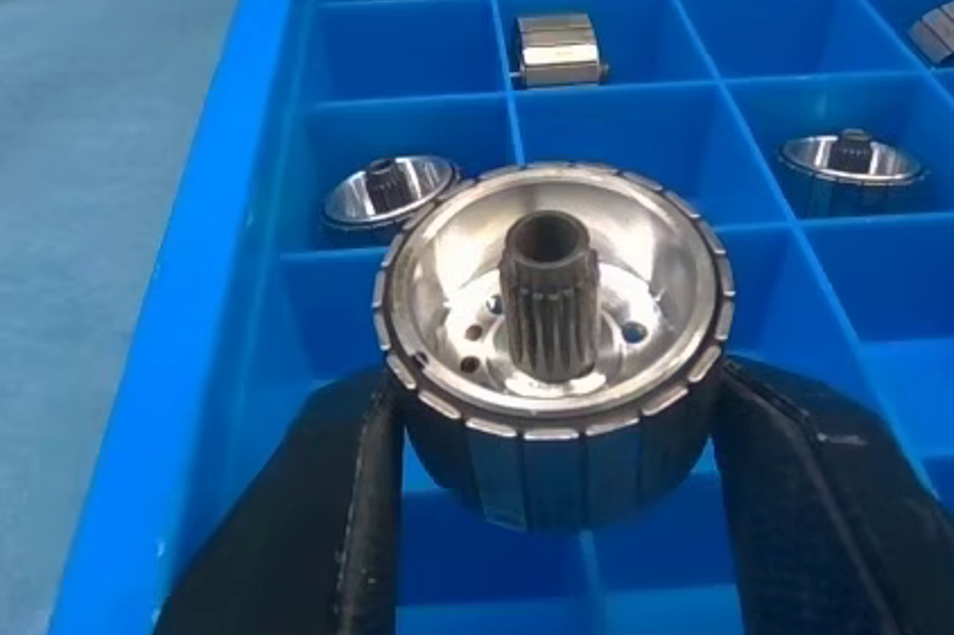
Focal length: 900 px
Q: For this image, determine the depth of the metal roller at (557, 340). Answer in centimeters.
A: 9.2 cm
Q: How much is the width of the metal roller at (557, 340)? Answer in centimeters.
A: 3.6 cm
